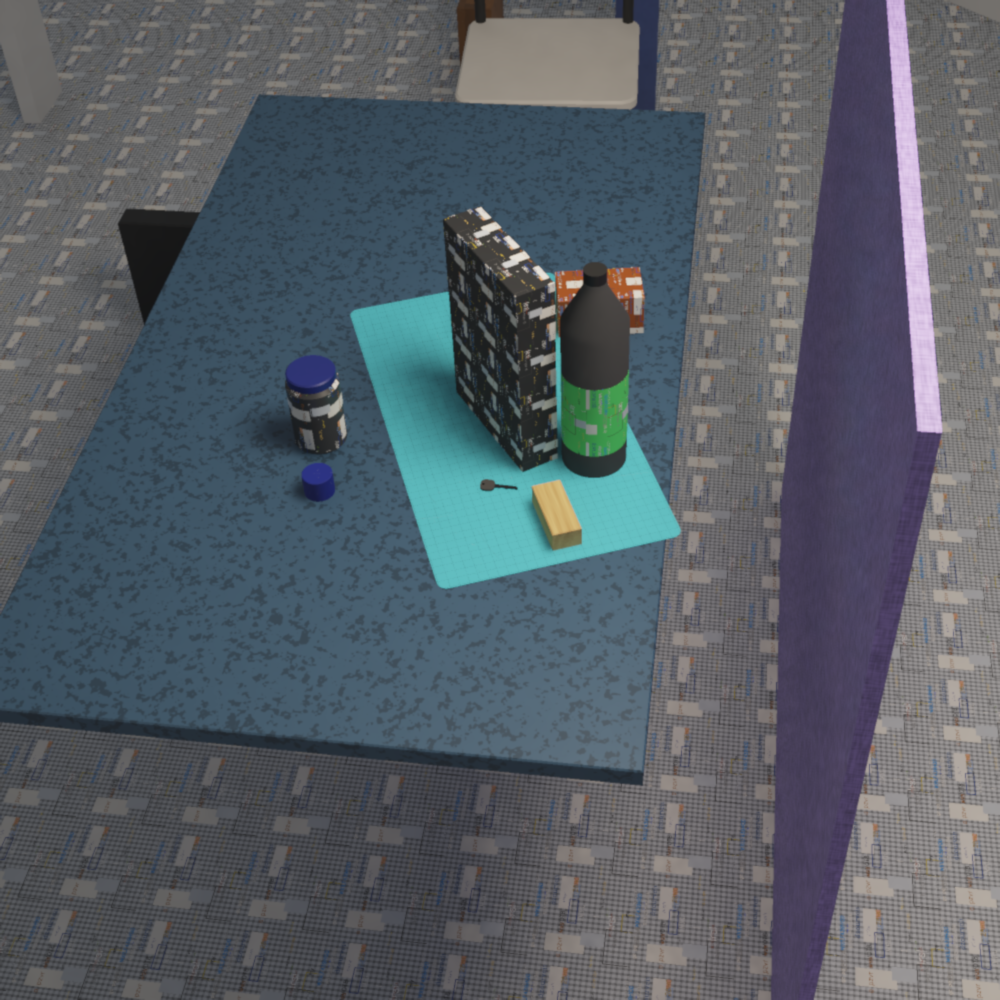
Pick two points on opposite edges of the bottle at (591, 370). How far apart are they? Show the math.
True size: about 8.6 cm
Opposite edges: (560, 370), (628, 370)
Size in the image = 628 - 560 = 68 px
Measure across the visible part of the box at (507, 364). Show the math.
True size: about 32.6 cm
Opposite edges: (496, 223), (515, 463)
Size in the image = sqrt((515 - 496)^2 + (463 - 223)^2) = 241 px
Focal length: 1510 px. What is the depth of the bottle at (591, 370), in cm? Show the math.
Depth = focal length * true size / size in the image = 1510 * 8.6 / 68 = 191.0 cm
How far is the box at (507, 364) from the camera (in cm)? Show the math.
Depth = focal length * true size / size in the image = 1510 * 32.6 / 241 = 204.3 cm
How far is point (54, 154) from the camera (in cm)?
439.3
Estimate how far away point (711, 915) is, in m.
2.579
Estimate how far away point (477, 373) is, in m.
2.047
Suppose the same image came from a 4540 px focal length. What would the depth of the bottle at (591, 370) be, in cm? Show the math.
Depth = focal length * true size / size in the image = 4540 * 8.6 / 68 = 574.2 cm
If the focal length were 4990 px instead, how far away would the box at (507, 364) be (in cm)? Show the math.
Depth = focal length * true size / size in the image = 4990 * 32.6 / 241 = 675.0 cm
